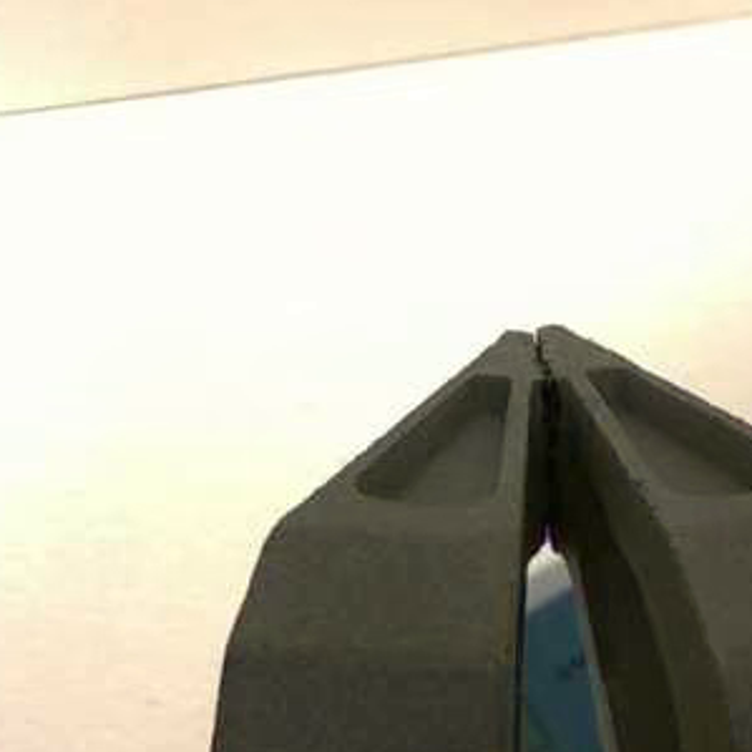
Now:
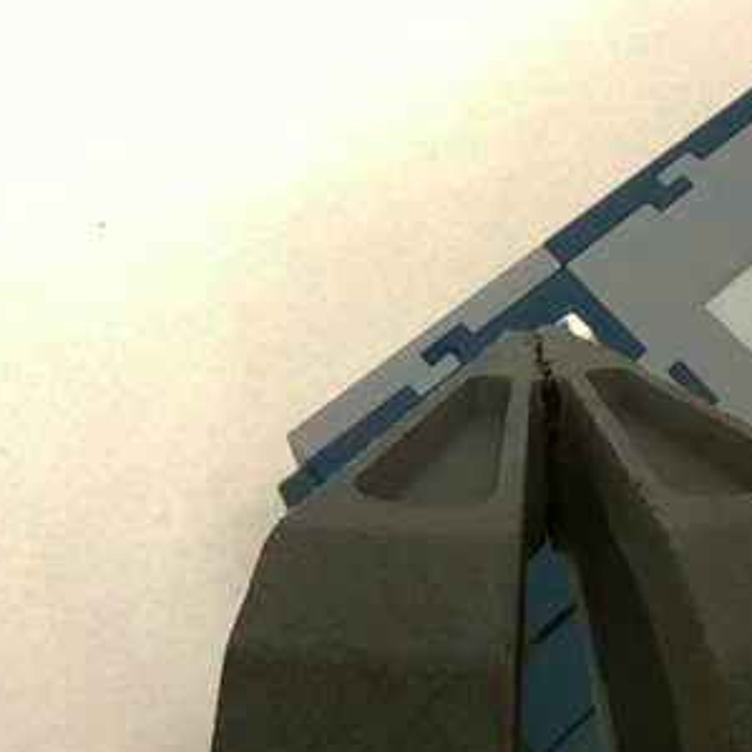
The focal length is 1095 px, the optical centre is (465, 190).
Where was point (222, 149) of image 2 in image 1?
[416, 355]
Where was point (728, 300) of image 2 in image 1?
out of view
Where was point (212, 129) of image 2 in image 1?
[409, 336]
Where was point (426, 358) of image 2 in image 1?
hidden
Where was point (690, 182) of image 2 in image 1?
out of view
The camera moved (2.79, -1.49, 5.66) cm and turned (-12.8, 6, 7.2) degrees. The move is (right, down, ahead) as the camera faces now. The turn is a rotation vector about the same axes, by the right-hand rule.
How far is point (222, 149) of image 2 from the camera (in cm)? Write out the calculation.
Same point in image 1: (416, 355)
Lens distortion: small
Without the rotation = (416, 355) rotated by (12.8, -6, -7.2) degrees = (307, 122)
Disparity in x = 307 - 222 = 85 px
Pixels from centre = 307 - 465 = -158 px
Depth = (focal length * move right - pixels from centre * move ahead) / disparity = (1095 * 2.79 - (-158) * 5.66) / 85 = (3055.05 - (-894.28)) / 85 = 3949.33 / 85 = 46.5 cm
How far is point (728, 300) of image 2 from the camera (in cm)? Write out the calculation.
Same point in image 1: out of view, so can't triangulate
Depth by eye ~ 33.9 cm
